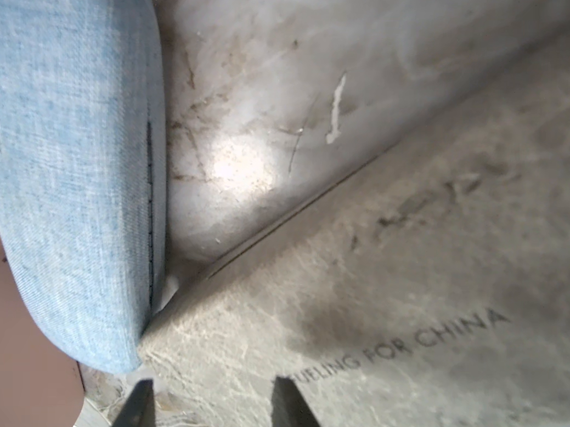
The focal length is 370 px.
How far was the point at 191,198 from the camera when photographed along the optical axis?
0.437 feet

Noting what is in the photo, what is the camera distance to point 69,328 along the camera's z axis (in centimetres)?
13.3

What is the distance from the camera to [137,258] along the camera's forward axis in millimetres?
115

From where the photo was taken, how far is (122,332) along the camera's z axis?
130 millimetres

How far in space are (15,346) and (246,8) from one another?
187 mm

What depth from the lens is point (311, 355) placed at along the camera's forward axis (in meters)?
0.106

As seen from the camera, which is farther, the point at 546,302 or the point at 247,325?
the point at 247,325

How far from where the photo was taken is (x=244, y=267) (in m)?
0.105

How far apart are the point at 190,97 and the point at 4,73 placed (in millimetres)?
52

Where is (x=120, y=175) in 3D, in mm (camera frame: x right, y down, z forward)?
(-45, -9, 94)

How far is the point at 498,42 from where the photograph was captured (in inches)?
3.48

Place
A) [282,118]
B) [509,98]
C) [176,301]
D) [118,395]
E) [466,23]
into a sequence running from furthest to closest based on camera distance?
[118,395] > [176,301] > [282,118] > [466,23] > [509,98]

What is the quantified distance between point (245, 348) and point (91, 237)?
0.056 meters

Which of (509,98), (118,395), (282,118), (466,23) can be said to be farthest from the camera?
(118,395)

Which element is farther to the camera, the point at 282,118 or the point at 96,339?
the point at 96,339

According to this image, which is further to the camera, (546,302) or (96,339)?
(96,339)

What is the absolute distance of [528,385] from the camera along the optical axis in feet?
0.300

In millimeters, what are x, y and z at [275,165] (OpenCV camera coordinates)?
(-4, -14, 117)

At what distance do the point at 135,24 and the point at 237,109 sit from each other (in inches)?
1.52

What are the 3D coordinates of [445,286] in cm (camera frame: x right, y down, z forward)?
(3.1, 1.4, 8.4)

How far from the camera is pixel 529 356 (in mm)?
88

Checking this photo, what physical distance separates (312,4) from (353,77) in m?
0.020

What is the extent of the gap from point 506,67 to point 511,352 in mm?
57
